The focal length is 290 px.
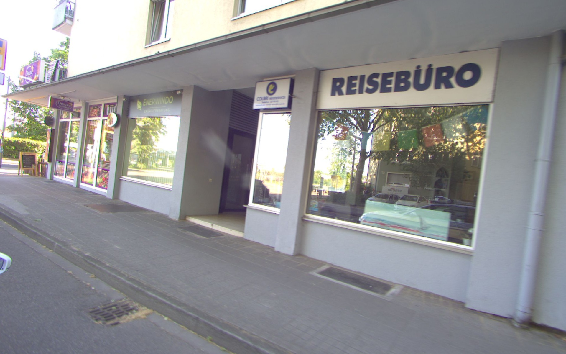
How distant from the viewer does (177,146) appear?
846 centimetres

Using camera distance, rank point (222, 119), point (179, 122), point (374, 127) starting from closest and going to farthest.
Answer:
point (374, 127)
point (222, 119)
point (179, 122)

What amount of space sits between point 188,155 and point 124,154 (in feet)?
11.5

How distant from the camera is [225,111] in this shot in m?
7.79

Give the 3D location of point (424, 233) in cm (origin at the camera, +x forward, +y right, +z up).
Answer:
(416, 200, -67)

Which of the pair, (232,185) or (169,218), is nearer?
(169,218)

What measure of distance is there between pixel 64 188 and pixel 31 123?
93.5 feet

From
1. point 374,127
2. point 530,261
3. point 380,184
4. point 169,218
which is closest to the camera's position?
point 530,261

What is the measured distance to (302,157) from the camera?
5.05 meters

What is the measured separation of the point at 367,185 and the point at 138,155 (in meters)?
7.48

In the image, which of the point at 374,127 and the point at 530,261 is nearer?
the point at 530,261

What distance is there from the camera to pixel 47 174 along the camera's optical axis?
1298cm

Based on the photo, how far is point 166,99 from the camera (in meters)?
7.84

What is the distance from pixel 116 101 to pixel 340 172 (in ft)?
26.4

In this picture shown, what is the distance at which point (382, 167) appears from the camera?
9.80 m

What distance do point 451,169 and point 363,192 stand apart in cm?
269

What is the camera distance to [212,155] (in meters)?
7.63

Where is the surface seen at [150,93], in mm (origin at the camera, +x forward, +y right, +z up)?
(8303, -3813, 2516)

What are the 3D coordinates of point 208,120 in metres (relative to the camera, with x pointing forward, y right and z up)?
(7.43, -1.93, 1.59)

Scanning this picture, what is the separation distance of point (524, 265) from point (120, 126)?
33.1ft

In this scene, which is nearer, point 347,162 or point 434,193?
point 347,162

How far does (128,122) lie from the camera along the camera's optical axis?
363 inches

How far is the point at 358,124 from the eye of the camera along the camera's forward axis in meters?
6.39
